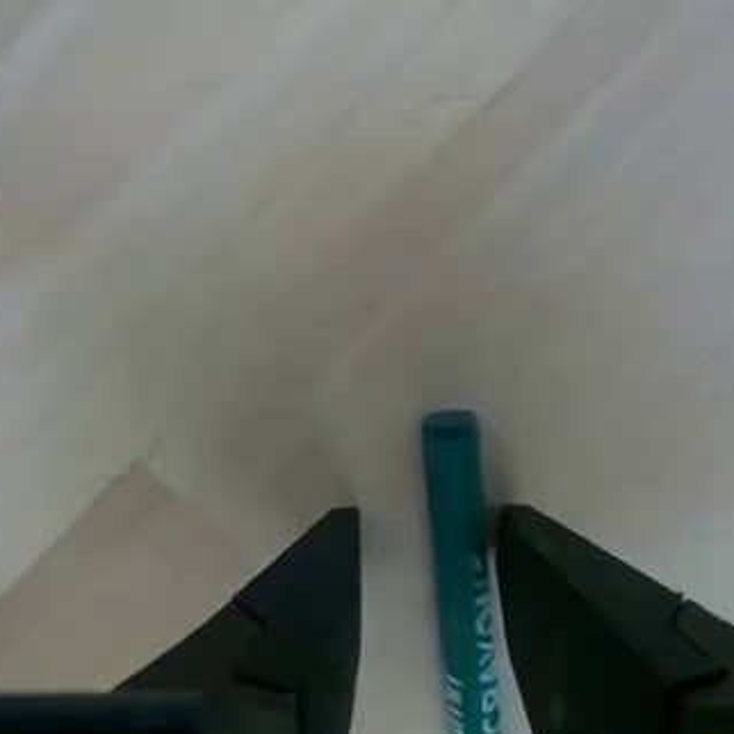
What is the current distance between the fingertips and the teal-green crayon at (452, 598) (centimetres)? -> Approx. 0.8 centimetres.
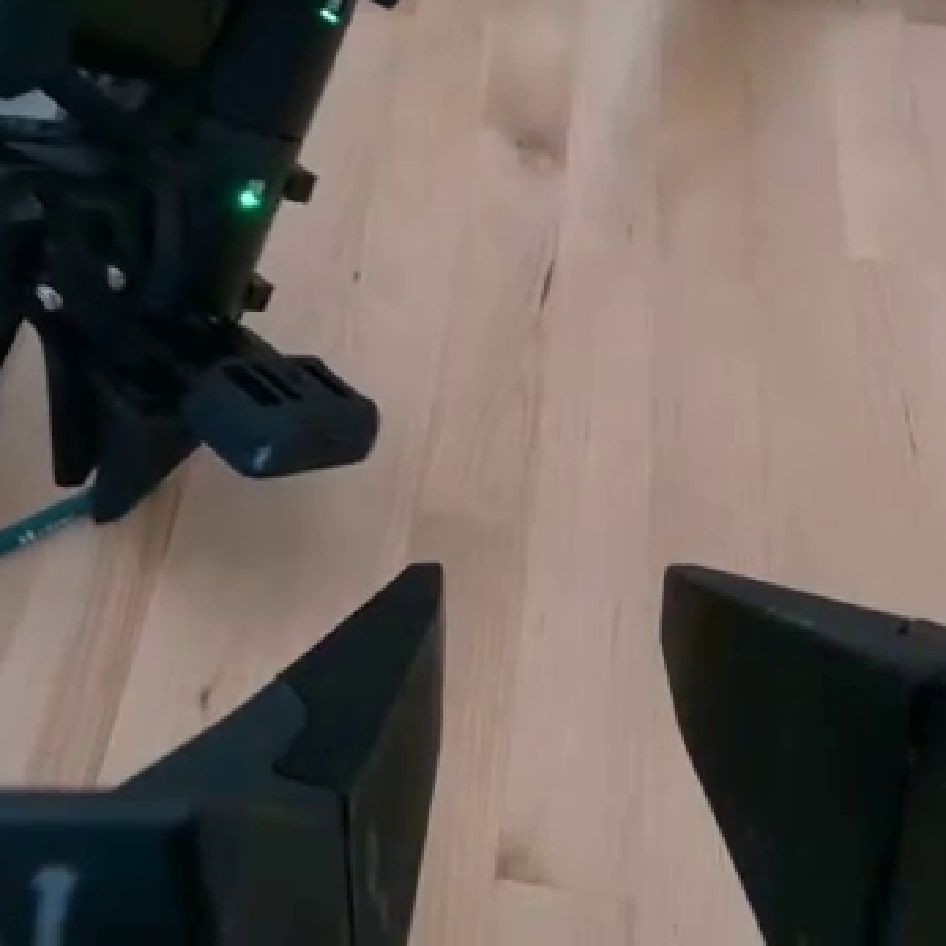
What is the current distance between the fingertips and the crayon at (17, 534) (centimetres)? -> Approx. 30.3 centimetres.
